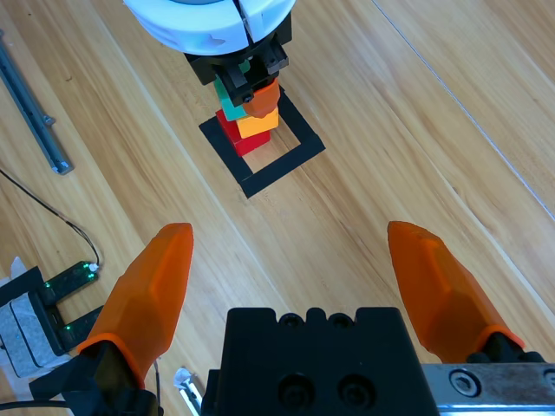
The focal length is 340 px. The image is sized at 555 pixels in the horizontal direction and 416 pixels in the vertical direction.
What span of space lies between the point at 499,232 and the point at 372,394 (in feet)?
1.19

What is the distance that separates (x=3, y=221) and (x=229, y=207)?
25.0 cm

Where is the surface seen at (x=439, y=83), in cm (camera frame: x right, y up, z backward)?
(18.4, 15.0, -38.4)

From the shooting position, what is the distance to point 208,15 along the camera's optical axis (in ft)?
0.48

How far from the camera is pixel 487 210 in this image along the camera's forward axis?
0.36 metres

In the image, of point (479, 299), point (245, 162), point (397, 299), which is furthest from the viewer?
point (245, 162)

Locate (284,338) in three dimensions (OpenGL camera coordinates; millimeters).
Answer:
(1, -27, -74)

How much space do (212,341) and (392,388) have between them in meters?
0.31

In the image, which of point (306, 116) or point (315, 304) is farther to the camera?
point (306, 116)

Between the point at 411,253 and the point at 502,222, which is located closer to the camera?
the point at 411,253

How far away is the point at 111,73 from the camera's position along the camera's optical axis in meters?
0.40

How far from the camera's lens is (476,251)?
1.157 ft

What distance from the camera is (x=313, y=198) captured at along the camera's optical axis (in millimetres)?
366

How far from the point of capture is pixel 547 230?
0.35 metres

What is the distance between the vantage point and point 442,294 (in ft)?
0.33

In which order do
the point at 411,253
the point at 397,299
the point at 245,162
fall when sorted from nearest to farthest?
the point at 411,253, the point at 397,299, the point at 245,162

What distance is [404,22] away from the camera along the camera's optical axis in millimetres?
397

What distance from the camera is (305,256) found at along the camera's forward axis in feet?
1.17

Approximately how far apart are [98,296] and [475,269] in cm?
39.4

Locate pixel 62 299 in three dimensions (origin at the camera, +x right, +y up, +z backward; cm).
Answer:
(-22.6, -8.8, -35.3)

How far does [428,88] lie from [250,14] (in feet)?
1.00

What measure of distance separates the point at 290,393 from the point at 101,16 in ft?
1.61
